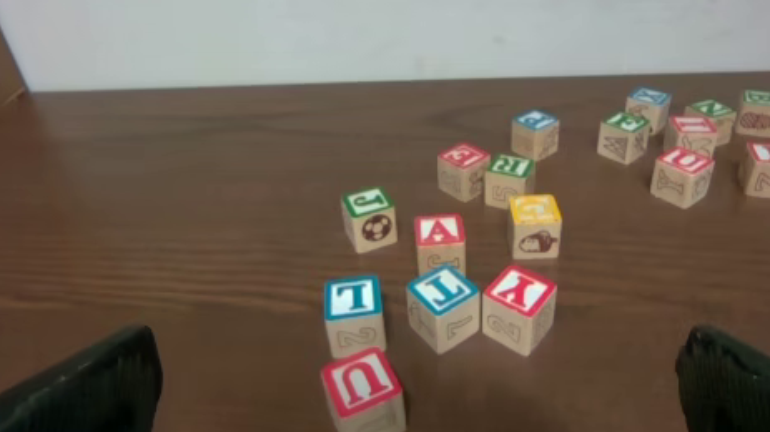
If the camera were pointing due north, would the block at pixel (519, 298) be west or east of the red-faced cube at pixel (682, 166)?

west

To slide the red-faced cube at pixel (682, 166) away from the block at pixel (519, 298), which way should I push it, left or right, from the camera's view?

right

